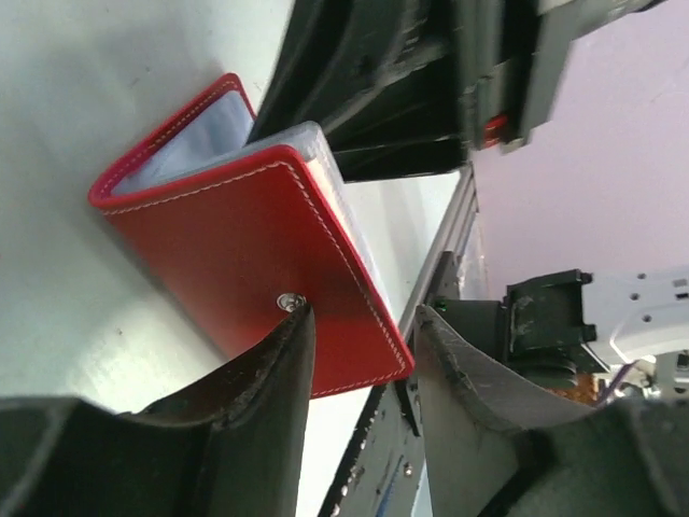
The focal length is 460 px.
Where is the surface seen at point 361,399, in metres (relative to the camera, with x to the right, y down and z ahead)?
(0.012, 0.094, 0.309)

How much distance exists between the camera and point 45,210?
129 mm

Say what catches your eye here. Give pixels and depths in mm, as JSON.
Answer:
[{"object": "snap", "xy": [284, 304], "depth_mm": 148}]

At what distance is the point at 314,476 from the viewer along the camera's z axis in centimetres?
25.3

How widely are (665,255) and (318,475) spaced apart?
62.1 centimetres

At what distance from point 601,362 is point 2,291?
37.0 cm

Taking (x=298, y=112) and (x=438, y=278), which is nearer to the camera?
(x=298, y=112)

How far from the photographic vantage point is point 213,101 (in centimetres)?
18.3

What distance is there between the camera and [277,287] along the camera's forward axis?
14.3cm

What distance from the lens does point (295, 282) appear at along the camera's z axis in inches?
5.54

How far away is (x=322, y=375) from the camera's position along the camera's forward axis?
0.551ft

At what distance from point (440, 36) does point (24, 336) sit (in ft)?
0.43

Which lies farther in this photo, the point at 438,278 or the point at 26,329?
the point at 438,278

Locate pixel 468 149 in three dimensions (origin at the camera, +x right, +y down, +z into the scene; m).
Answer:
(0.042, -0.037, 0.155)

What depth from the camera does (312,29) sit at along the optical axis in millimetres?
134

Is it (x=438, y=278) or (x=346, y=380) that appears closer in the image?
(x=346, y=380)

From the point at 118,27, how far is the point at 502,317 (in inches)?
13.94

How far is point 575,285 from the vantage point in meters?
0.37
